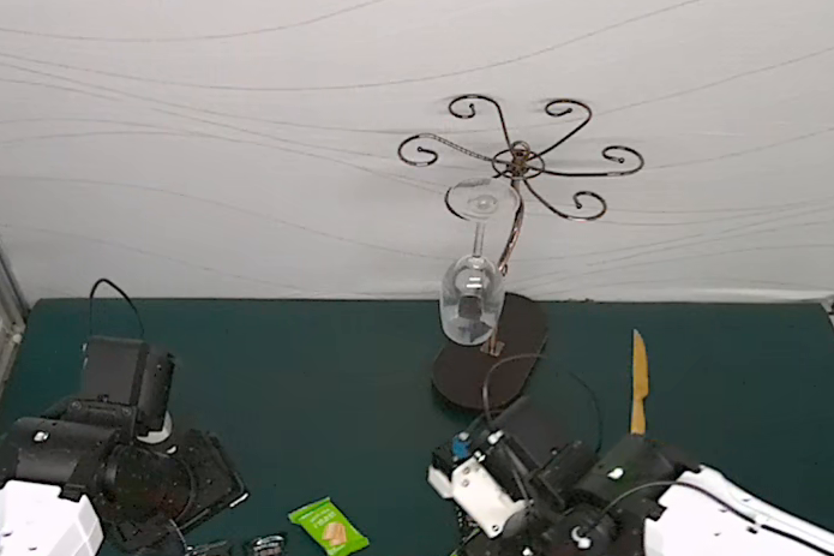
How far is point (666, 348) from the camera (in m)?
1.197
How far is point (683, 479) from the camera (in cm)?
57.4
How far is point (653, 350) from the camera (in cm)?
119.6
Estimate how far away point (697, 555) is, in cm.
54.4
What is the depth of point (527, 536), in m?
0.693
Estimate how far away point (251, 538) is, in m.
0.986
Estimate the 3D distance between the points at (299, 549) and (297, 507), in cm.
4.9
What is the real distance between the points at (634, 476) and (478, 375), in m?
0.559
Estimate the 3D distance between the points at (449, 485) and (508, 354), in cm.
43.4
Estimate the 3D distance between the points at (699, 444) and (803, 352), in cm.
23.5
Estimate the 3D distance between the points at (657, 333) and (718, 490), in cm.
68.5
